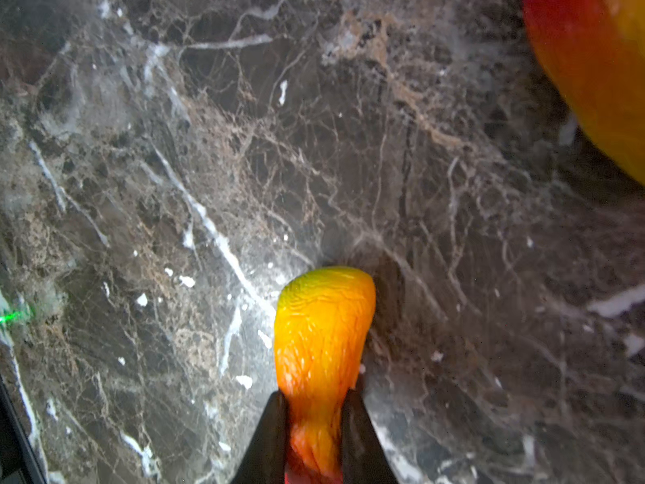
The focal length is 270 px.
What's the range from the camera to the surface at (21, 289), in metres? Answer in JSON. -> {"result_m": 0.163}
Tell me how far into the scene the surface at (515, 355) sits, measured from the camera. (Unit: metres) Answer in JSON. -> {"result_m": 0.103}
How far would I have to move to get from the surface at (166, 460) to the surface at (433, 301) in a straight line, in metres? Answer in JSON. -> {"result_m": 0.158}
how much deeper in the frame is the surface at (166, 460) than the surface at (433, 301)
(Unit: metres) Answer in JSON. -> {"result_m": 0.032}
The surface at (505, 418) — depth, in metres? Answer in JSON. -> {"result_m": 0.104}
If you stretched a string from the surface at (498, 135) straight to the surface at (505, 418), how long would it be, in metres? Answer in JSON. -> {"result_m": 0.098}
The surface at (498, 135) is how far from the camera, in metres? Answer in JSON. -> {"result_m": 0.102}
